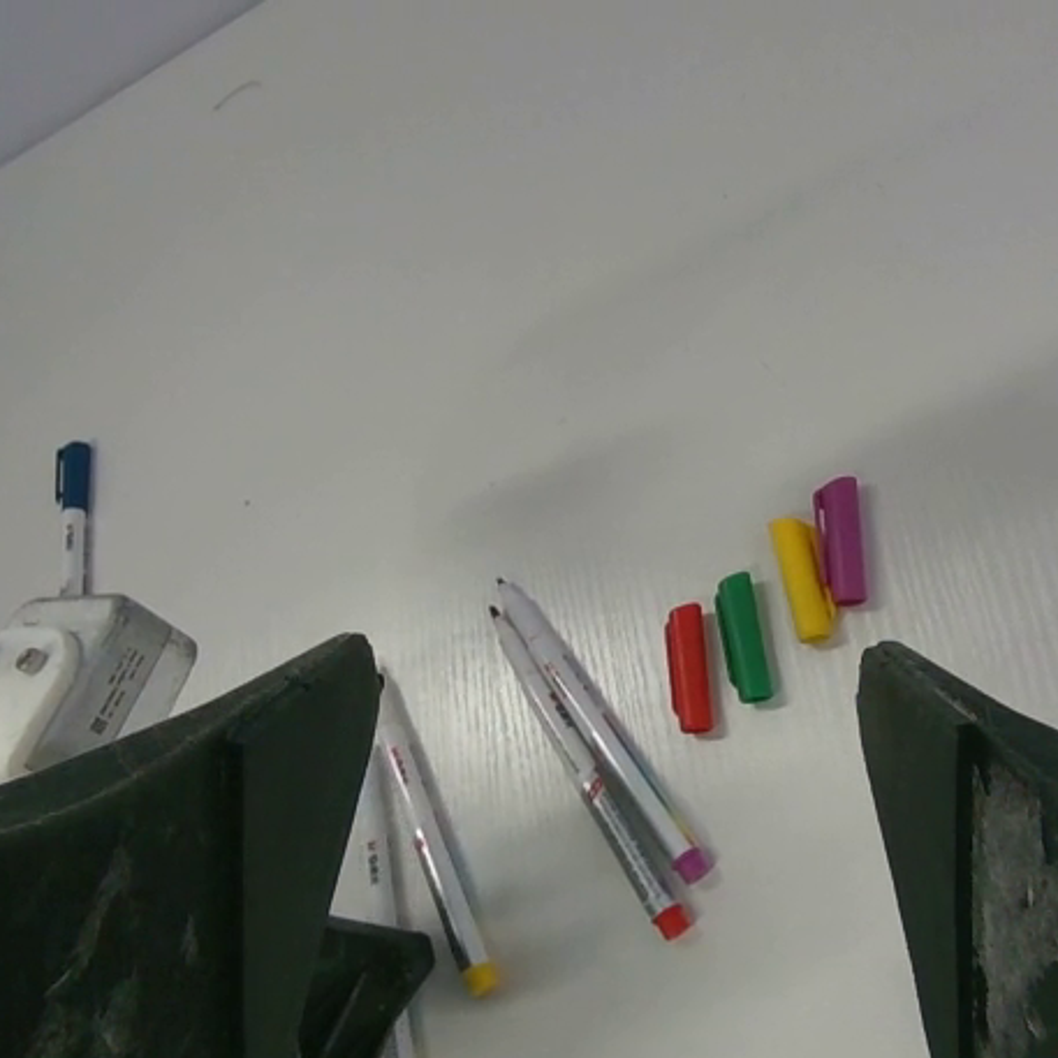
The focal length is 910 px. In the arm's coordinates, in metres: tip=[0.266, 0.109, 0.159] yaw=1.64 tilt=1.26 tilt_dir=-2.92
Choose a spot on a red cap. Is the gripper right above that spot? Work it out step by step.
Red cap: at (684, 626)
Spot straight below the gripper: (850, 756)
Gap right in the picture: about -0.050 m
Gap up in the picture: about 0.044 m
Picture right, in the arm's axes = (cos(yaw), sin(yaw)) = (cos(1.64), sin(1.64)) = (-0.069, 0.998)
Picture up, in the arm's axes = (-sin(yaw), cos(yaw)) = (-0.998, -0.069)
Move = gap right * picture right + gap up * picture up = -0.050 * (-0.069, 0.998) + 0.044 * (-0.998, -0.069) = (-0.040, -0.053) m
Goal = tip + move = (0.266, 0.109) + (-0.040, -0.053) = (0.226, 0.056) m
Length of the move = sqrt((-0.040)^2 + (-0.053)^2) = 0.066 m
Lined up (within 0.02 m)? 0.066 >= 0.02, so no
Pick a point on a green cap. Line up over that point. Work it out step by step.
Green cap: at (739, 623)
Spot straight below the gripper: (850, 756)
Gap right in the picture: about -0.031 m
Gap up in the picture: about 0.042 m
Picture right, in the arm's axes = (cos(yaw), sin(yaw)) = (cos(1.64), sin(1.64)) = (-0.069, 0.998)
Picture up, in the arm's axes = (-sin(yaw), cos(yaw)) = (-0.998, -0.069)
Move = gap right * picture right + gap up * picture up = -0.031 * (-0.069, 0.998) + 0.042 * (-0.998, -0.069) = (-0.040, -0.034) m
Goal = tip + move = (0.266, 0.109) + (-0.040, -0.034) = (0.226, 0.075) m
Length of the move = sqrt((-0.040)^2 + (-0.034)^2) = 0.052 m
Lined up already (within 0.02 m)? 0.052 >= 0.02, so no
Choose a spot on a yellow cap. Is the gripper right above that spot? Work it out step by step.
Yellow cap: at (797, 542)
Spot straight below the gripper: (850, 756)
Gap right in the picture: about -0.011 m
Gap up in the picture: about 0.068 m
Picture right, in the arm's axes = (cos(yaw), sin(yaw)) = (cos(1.64), sin(1.64)) = (-0.069, 0.998)
Picture up, in the arm's axes = (-sin(yaw), cos(yaw)) = (-0.998, -0.069)
Move = gap right * picture right + gap up * picture up = -0.011 * (-0.069, 0.998) + 0.068 * (-0.998, -0.069) = (-0.067, -0.016) m
Goal = tip + move = (0.266, 0.109) + (-0.067, -0.016) = (0.199, 0.093) m
Length of the move = sqrt((-0.067)^2 + (-0.016)^2) = 0.069 m
Lined up (within 0.02 m)? 0.069 >= 0.02, so no
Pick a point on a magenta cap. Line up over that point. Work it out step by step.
Magenta cap: at (836, 498)
Spot straight below the gripper: (850, 756)
Gap right in the picture: about 0.003 m
Gap up in the picture: about 0.081 m
Picture right, in the arm's axes = (cos(yaw), sin(yaw)) = (cos(1.64), sin(1.64)) = (-0.069, 0.998)
Picture up, in the arm's axes = (-sin(yaw), cos(yaw)) = (-0.998, -0.069)
Move = gap right * picture right + gap up * picture up = 0.003 * (-0.069, 0.998) + 0.081 * (-0.998, -0.069) = (-0.081, -0.003) m
Goal = tip + move = (0.266, 0.109) + (-0.081, -0.003) = (0.185, 0.106) m
Length of the move = sqrt((-0.081)^2 + (-0.003)^2) = 0.081 m
Lined up already (within 0.02 m)? 0.081 >= 0.02, so no
